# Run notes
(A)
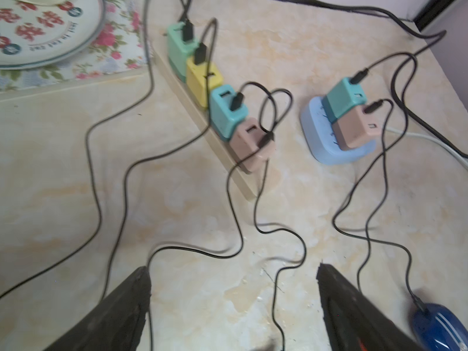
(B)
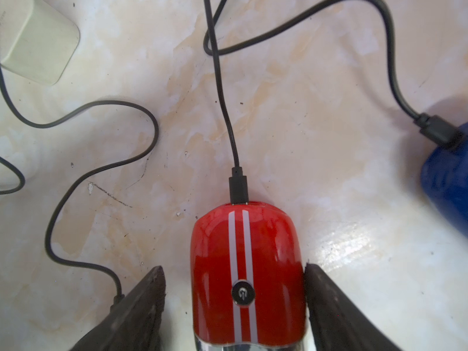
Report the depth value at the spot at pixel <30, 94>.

The spot at pixel <30, 94> sits about 14 centimetres away.

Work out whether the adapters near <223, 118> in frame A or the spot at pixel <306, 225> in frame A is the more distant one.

The spot at pixel <306, 225> in frame A is more distant.

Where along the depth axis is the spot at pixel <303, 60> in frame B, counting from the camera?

12 centimetres from the camera.

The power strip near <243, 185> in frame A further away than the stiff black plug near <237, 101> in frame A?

Yes.

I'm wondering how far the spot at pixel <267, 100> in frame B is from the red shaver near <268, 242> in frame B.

I'd say 8 centimetres.

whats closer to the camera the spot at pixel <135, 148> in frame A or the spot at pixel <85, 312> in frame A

The spot at pixel <85, 312> in frame A is closer to the camera.

